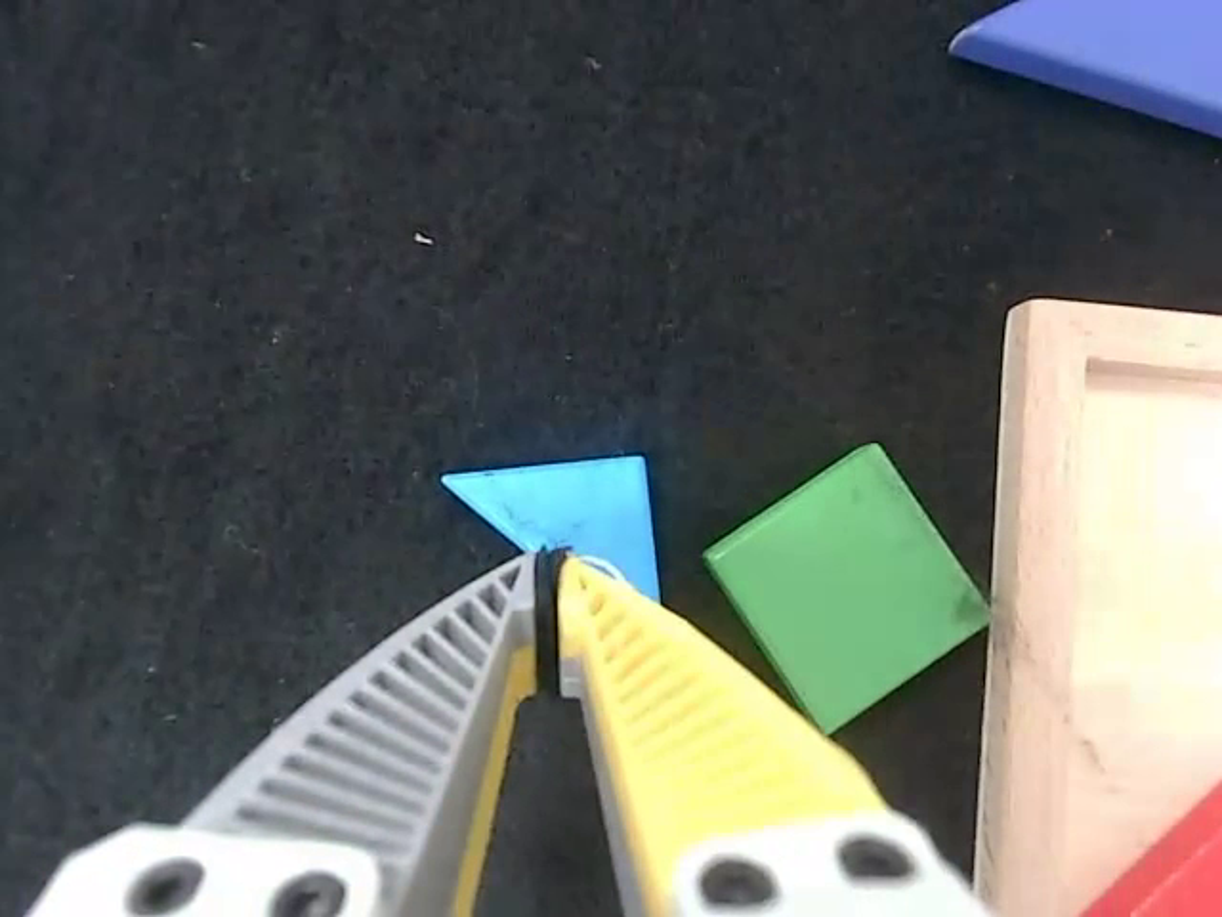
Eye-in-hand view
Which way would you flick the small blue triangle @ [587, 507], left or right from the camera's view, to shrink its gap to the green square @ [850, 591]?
right

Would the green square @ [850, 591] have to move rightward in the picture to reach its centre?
no

